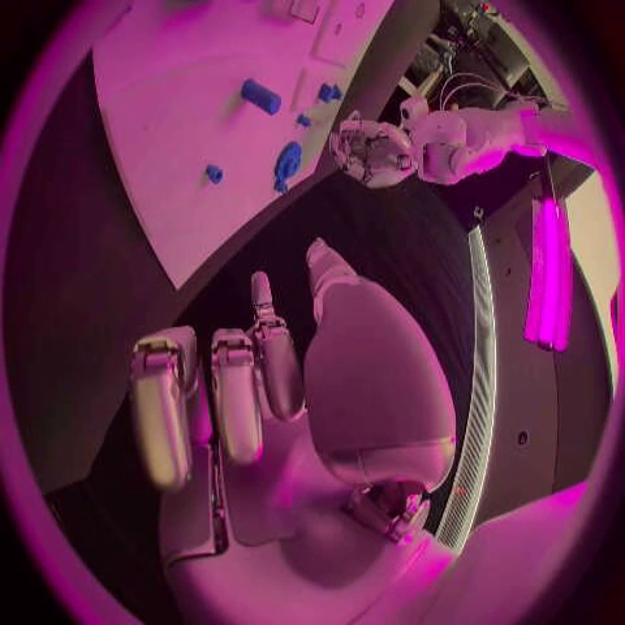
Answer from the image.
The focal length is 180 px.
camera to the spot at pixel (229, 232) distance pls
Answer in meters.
0.265 m.
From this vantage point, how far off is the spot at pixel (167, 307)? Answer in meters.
0.223 m.
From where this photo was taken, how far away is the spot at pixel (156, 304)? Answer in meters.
0.194 m.
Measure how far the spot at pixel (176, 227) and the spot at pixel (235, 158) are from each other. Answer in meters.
0.095 m.
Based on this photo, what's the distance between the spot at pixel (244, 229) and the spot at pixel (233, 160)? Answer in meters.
0.139 m.
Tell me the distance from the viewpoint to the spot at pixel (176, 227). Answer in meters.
0.154 m.
